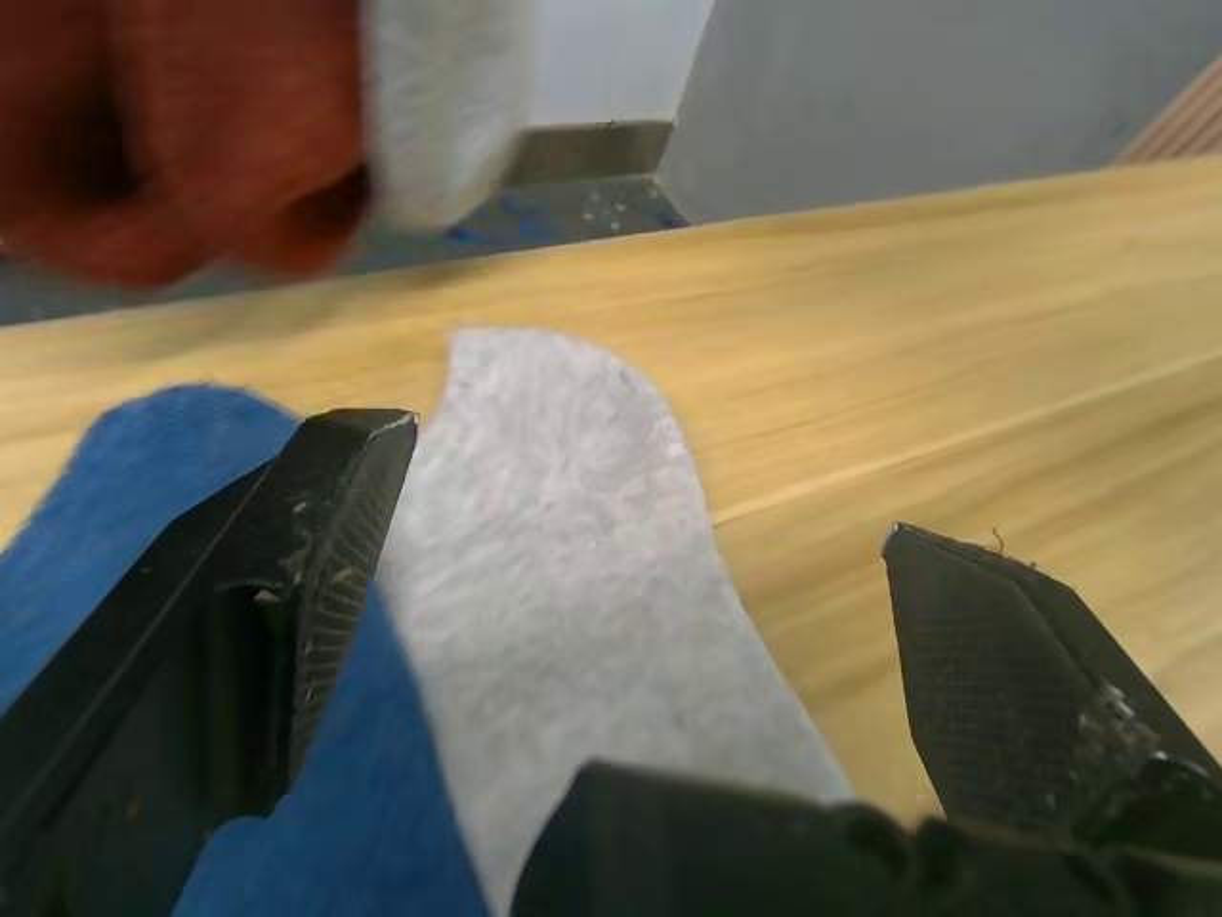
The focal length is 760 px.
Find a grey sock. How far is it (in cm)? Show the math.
Position in the image: (575, 621)
Endpoints: (409, 647), (713, 544)
Span in the image = sqrt((713 - 409)^2 + (647 - 544)^2) = 321 px
True span ≈ 7.4 cm
Depth = focal length * true span / span in the image = 760 * 7.4 / 321 = 17.5 cm
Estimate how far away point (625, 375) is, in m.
0.21
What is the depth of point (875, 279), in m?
0.24
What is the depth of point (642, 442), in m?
0.20
